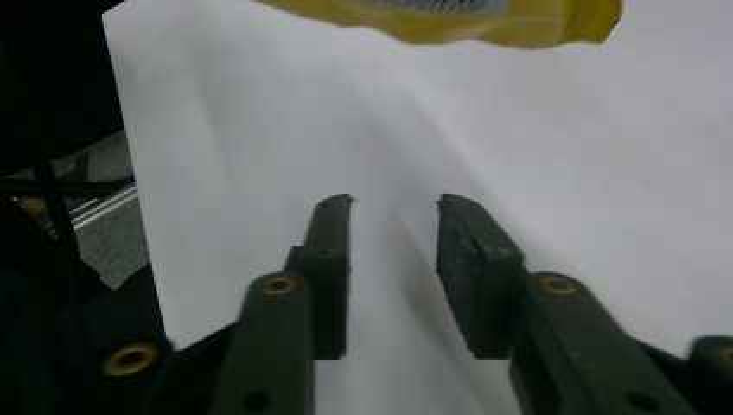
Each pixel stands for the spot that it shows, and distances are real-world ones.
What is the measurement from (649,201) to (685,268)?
0.024m

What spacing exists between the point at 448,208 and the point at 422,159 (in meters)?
0.064

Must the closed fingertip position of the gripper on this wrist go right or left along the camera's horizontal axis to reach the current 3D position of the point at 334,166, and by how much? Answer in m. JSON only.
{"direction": "left", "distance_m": 0.023}

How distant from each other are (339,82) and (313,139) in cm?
3.7

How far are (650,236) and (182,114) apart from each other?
0.729ft

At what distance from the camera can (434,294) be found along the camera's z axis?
12.9 cm

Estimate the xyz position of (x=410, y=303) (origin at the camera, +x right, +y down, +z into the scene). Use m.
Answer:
(0.015, 0.033, 0.129)

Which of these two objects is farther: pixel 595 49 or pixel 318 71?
pixel 318 71

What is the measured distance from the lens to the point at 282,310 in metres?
0.064

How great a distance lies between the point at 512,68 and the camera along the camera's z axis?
171 millimetres

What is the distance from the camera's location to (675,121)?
139 millimetres

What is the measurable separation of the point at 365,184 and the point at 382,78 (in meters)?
0.061

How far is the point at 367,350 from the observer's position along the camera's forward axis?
125mm

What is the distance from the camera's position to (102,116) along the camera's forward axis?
1020mm

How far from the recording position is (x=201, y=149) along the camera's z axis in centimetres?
19.2

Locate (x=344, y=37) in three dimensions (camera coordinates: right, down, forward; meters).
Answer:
(-0.012, -0.095, 0.210)

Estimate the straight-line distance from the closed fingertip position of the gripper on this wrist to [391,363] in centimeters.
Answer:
4.5

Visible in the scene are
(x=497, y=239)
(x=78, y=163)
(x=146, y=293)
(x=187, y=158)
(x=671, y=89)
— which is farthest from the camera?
(x=78, y=163)

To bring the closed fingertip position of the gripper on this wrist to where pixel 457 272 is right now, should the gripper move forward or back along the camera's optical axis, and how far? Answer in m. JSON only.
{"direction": "back", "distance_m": 0.025}

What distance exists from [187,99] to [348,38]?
0.098m

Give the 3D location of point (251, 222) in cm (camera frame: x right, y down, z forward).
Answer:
(-4.9, 0.7, 16.3)

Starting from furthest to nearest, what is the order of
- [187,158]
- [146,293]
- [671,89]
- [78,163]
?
[78,163] > [146,293] > [187,158] > [671,89]

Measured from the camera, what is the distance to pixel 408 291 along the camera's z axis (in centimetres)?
13.1

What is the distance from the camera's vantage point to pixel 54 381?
0.168 m

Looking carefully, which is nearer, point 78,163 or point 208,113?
point 208,113

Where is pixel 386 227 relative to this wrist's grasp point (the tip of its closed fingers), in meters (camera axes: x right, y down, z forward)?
(-0.001, 0.001, 0.034)

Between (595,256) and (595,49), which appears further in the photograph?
(595,49)
